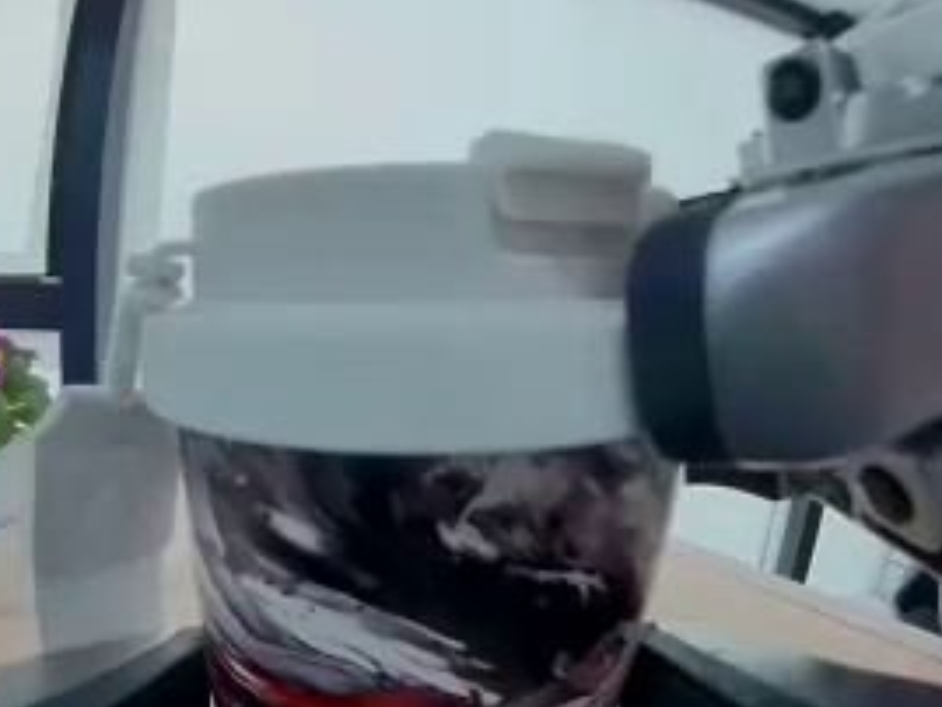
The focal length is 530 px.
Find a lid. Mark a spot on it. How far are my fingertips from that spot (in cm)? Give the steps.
Where the fingertips would meet: at (445, 624), depth ≈ 11.0 cm
Lid: at (425, 330), depth ≈ 5.6 cm
Ahead = object depth - fingertip depth = 5.6 - 11.0 = -5.4 cm
Right of the fingertips ≈ -0.6 cm
Down from the fingertips ≈ -5.9 cm
Straight-line distance = √(ahead² + right² + down²) = √((-5.4)² + (-0.6)² + (-5.9)²) = 8.0 cm
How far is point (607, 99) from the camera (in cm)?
101.5
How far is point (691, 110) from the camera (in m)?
1.038
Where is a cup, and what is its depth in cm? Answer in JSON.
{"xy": [418, 628], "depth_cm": 6.5}
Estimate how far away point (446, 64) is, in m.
0.969
